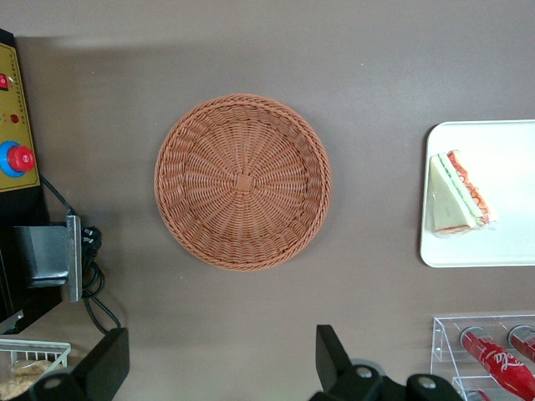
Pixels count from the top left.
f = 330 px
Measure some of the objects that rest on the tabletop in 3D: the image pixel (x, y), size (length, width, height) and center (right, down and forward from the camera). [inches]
1. round wicker basket: [242, 182], [11.2, 11.2, 2.0], [-1.6, -1.1, 22.1] in

